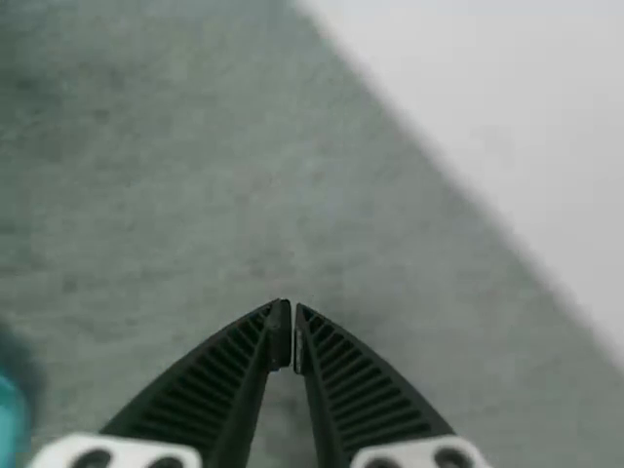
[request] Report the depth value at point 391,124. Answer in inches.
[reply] 14.5 in
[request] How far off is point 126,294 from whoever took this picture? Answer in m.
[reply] 0.229 m
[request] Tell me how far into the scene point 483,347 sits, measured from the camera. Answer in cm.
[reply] 34.7 cm
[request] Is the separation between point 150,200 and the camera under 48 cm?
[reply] Yes
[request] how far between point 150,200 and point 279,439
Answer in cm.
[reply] 15.3 cm
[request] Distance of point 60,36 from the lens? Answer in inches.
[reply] 9.7 in
